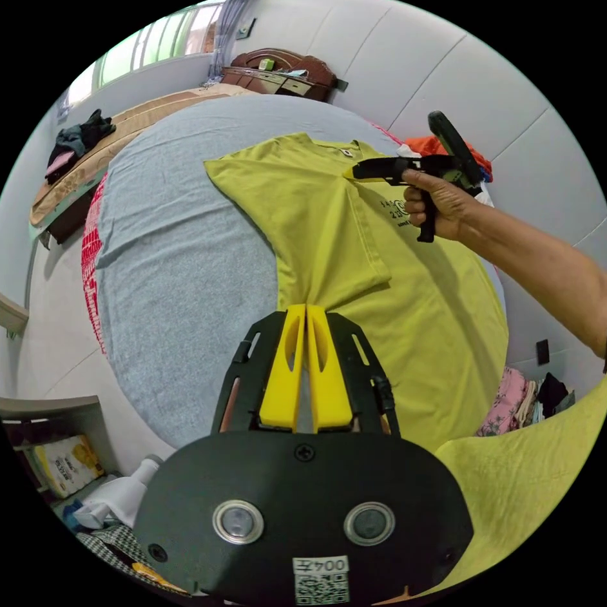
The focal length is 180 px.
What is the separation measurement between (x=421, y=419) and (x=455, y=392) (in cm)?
12.3

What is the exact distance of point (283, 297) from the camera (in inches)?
8.41

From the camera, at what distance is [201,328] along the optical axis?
181 mm

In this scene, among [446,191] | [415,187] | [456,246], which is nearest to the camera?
[446,191]

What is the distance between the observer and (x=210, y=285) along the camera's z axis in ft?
0.66

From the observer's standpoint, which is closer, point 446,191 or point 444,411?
point 446,191

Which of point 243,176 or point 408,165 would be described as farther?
point 243,176

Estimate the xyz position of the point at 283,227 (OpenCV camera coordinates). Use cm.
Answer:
(-2.7, -10.4, 23.6)

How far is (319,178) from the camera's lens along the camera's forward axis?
31.8 centimetres

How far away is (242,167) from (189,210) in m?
0.13

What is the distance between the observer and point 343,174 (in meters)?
0.34

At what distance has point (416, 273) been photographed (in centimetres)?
31.3

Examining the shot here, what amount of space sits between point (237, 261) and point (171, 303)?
0.10m

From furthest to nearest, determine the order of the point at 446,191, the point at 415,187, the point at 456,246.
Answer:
the point at 456,246, the point at 415,187, the point at 446,191

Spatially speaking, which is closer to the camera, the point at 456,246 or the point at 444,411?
the point at 444,411

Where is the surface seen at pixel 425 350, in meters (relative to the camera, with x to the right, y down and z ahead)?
(0.209, 0.078, 0.260)

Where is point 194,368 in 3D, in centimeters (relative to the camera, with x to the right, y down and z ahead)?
(-11.7, 6.9, 16.5)

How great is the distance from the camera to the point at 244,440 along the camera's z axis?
0.151 feet

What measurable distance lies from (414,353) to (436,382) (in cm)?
8.4

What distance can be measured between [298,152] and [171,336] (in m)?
0.46

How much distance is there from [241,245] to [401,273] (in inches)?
10.61

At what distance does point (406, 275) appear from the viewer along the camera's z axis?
300mm

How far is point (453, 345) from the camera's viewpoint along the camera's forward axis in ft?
0.96
